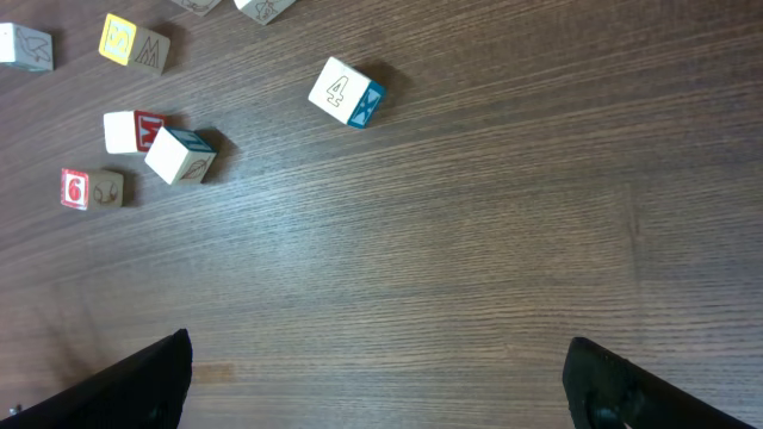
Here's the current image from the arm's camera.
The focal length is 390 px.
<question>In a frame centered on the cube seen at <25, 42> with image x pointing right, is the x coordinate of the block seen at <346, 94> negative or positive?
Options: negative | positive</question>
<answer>positive</answer>
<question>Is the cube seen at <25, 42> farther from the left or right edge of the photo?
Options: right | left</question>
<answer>right</answer>
